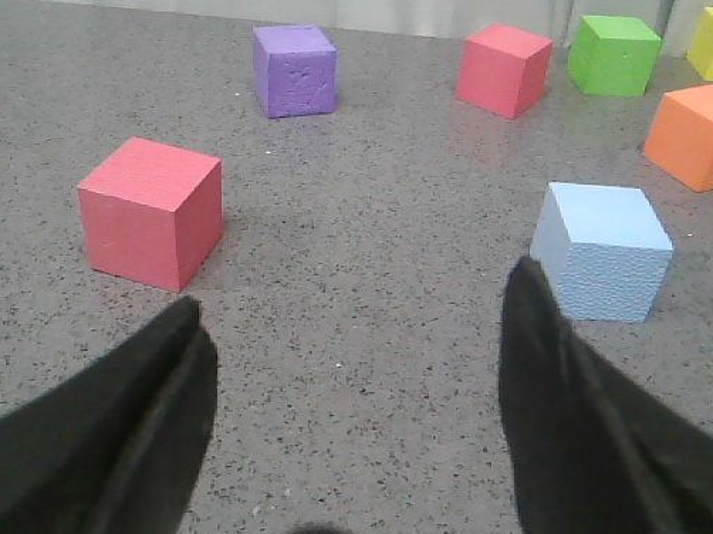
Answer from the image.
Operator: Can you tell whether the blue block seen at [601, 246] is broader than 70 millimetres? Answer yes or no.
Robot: Yes
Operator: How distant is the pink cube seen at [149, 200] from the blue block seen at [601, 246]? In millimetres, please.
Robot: 254 millimetres
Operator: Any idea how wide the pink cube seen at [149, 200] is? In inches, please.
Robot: 3.6 inches
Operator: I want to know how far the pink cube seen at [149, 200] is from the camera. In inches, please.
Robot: 15.2 inches
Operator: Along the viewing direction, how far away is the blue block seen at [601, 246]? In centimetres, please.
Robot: 39.5 centimetres
